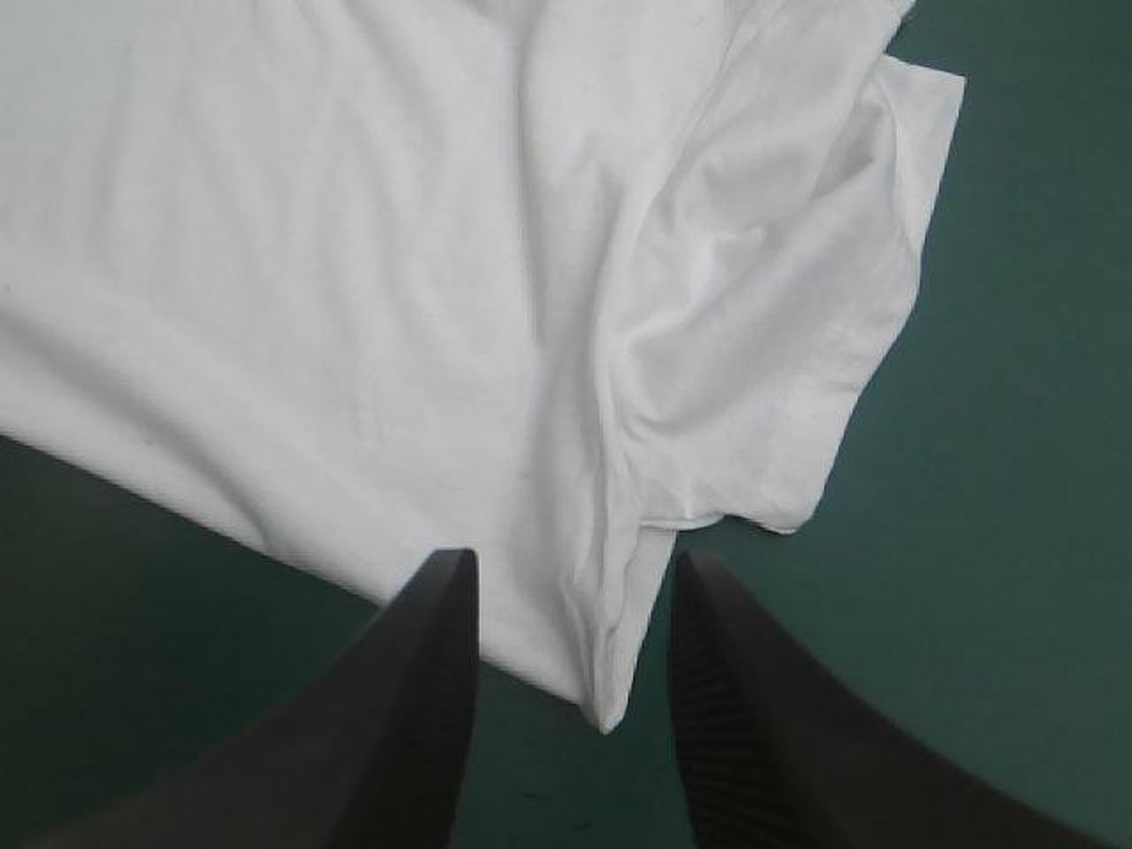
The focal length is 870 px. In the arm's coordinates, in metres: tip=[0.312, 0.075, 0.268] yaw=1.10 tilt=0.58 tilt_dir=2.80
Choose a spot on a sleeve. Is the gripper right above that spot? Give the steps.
Sleeve: pixel (775, 264)
Where the gripper would land: (605, 589)
Offset right in the image ~ 0.059 m
Offset up in the image ~ 0.114 m
Image right, in the arm's axes = (cos(yaw), sin(yaw)) = (cos(1.10), sin(1.10)) = (0.454, 0.891)
Image up, in the arm's axes = (-sin(yaw), cos(yaw)) = (-0.891, 0.454)
Move = offset right * image right + offset up * image up = 0.059 * (0.454, 0.891) + 0.114 * (-0.891, 0.454) = (-0.075, 0.104) m
Goal = tip + move = (0.312, 0.075) + (-0.075, 0.104) = (0.237, 0.179) m
Distance to move = sqrt((-0.075)**2 + 0.104**2) = 0.128 m
Lined up (within 0.02 m)? 0.128 >= 0.02, so no
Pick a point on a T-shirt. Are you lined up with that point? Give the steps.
T-shirt: pixel (536, 283)
Where the gripper would land: (605, 589)
Offset right in the image ~ -0.027 m
Offset up in the image ~ 0.111 m
Image right, in the arm's axes = (cos(yaw), sin(yaw)) = (cos(1.10), sin(1.10)) = (0.454, 0.891)
Image up, in the arm's axes = (-sin(yaw), cos(yaw)) = (-0.891, 0.454)
Move = offset right * image right + offset up * image up = -0.027 * (0.454, 0.891) + 0.111 * (-0.891, 0.454) = (-0.111, 0.026) m
Goal = tip + move = (0.312, 0.075) + (-0.111, 0.026) = (0.201, 0.101) m
Distance to move = sqrt((-0.111)**2 + 0.026**2) = 0.114 m
Lined up (within 0.02 m)? 0.114 >= 0.02, so no
